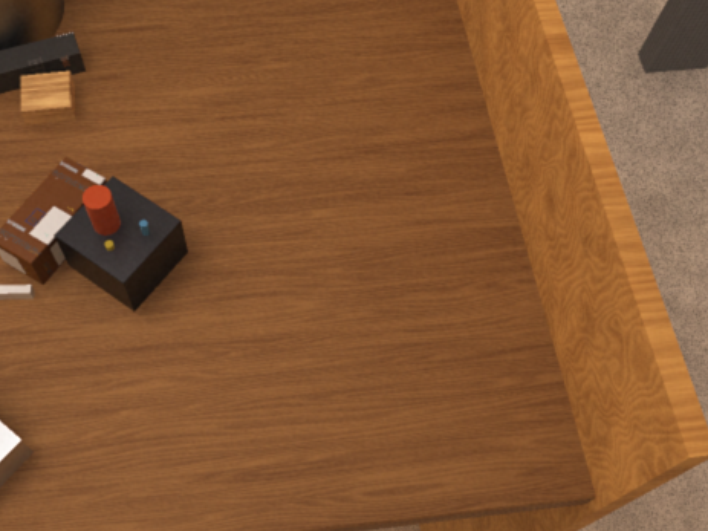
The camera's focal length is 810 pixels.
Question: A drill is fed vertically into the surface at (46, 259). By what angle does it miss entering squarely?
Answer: 89 deg

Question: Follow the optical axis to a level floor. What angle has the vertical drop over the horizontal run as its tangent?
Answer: 62 deg

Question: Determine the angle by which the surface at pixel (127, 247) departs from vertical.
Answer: 90 deg

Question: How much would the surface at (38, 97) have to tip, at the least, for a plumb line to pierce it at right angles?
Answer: 0 deg

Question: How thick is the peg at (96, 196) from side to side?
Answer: 2.5 centimetres

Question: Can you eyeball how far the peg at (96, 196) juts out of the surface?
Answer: 4.6 centimetres

